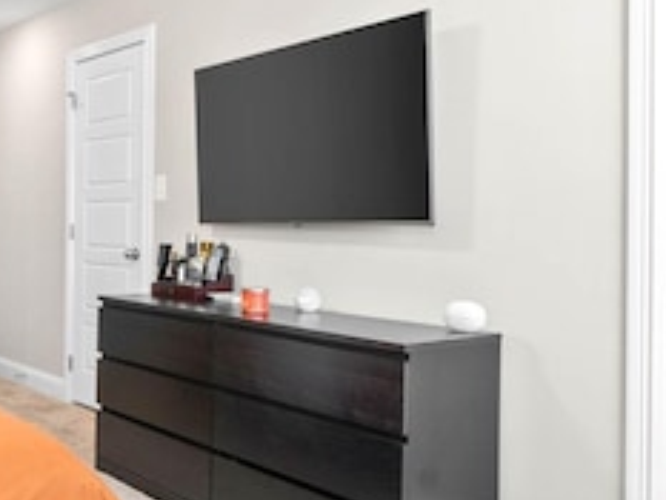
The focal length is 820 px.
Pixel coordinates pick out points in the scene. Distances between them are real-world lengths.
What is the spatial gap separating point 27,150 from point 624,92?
3.68 metres

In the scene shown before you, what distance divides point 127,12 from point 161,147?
31.6 inches

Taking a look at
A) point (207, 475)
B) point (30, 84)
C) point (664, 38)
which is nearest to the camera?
point (664, 38)

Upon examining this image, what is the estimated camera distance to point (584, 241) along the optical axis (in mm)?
2666

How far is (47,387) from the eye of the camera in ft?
15.8

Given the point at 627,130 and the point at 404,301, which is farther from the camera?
the point at 404,301

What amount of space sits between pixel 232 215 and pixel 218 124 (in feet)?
1.37

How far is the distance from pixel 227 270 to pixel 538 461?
1.49 m

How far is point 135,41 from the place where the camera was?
415cm

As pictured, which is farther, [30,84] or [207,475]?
[30,84]

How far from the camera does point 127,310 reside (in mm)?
3337

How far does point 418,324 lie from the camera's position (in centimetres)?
299

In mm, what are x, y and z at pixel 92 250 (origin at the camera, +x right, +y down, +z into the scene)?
(-1371, 1, 4495)

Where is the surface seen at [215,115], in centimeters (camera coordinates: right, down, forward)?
(-54, -60, 364)

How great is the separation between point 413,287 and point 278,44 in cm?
120

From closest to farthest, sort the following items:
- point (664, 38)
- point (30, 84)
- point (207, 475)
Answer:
point (664, 38) → point (207, 475) → point (30, 84)

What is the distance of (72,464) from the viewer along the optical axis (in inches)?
69.9

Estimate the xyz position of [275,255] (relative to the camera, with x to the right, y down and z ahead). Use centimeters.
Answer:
(-27, 2, 354)

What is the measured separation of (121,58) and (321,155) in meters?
1.65

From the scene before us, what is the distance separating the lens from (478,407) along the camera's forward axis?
274cm

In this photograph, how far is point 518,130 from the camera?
278cm

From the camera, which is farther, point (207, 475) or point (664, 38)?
point (207, 475)

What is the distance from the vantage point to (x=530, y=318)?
277cm
